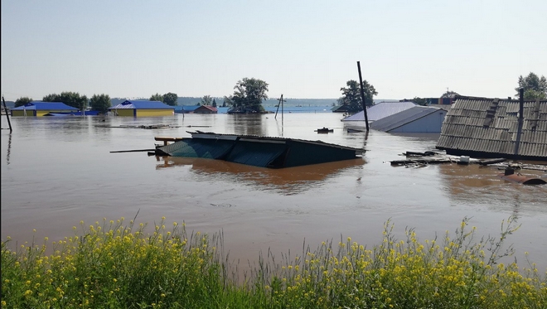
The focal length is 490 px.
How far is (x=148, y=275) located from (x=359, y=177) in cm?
1328

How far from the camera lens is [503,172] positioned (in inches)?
743

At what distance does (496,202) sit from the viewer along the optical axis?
1342cm

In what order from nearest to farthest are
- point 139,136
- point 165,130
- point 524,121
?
point 524,121, point 139,136, point 165,130

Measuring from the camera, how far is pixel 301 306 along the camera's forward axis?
4809 mm

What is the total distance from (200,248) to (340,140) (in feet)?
103

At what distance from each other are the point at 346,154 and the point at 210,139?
6.43m

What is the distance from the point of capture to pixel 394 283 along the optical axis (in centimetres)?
501

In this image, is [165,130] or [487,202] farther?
[165,130]

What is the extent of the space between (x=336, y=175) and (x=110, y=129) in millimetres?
37925

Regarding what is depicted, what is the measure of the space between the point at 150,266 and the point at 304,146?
15.3m

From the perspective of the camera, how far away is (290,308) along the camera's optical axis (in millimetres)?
4797

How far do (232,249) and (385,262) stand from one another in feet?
11.7

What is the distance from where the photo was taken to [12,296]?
176 inches

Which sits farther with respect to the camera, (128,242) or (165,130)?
(165,130)

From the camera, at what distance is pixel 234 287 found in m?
5.75

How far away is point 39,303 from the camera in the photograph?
4.41 metres

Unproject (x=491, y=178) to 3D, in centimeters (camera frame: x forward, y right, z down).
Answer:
(1761, 777, 86)

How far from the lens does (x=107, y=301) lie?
15.5 ft

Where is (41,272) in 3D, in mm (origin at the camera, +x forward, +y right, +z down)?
(5379, -2528, 1294)

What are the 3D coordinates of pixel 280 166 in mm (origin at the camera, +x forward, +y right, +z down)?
(19484, 279, 459)

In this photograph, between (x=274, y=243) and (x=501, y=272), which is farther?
(x=274, y=243)

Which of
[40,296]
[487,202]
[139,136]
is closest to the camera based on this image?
[40,296]
